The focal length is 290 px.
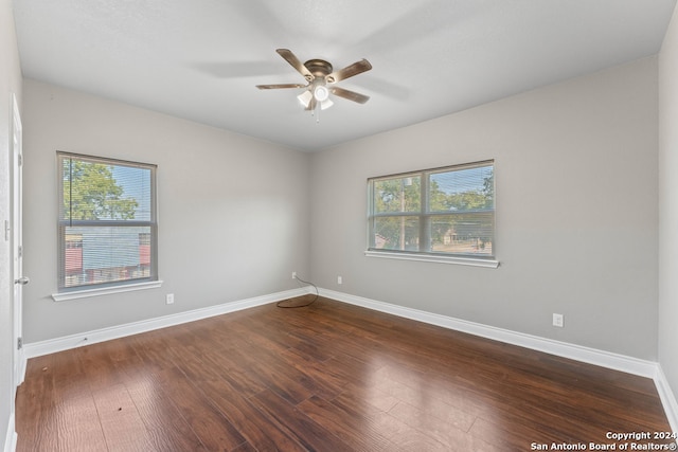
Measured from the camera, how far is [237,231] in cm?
434

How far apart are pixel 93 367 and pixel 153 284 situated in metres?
1.07

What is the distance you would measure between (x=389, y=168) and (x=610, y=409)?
324cm

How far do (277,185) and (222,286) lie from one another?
5.84ft

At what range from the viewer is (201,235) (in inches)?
155

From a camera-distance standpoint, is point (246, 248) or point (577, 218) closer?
point (577, 218)

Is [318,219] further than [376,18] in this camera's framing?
Yes

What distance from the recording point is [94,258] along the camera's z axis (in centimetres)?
313

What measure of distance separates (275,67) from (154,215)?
2.32 meters

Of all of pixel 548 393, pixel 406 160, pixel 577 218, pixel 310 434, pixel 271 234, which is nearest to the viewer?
pixel 310 434

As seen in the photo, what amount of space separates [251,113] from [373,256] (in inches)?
100

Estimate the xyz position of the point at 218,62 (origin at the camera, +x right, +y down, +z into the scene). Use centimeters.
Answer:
(-101, -137, 247)

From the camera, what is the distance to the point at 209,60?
2.44m

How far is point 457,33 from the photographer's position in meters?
2.10

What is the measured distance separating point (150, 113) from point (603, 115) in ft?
15.3

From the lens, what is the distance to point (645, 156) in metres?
2.40

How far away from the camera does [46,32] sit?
2.09 metres

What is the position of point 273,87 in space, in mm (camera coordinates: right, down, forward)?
(-525, -1118, 2371)

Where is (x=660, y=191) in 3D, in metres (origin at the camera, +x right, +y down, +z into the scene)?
(2.50, -0.27, 2.29)

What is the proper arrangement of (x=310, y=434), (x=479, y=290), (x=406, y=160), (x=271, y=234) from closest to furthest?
(x=310, y=434)
(x=479, y=290)
(x=406, y=160)
(x=271, y=234)

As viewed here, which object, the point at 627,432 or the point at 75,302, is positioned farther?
the point at 75,302

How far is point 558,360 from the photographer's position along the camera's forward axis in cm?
271

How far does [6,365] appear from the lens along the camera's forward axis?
1.52 meters
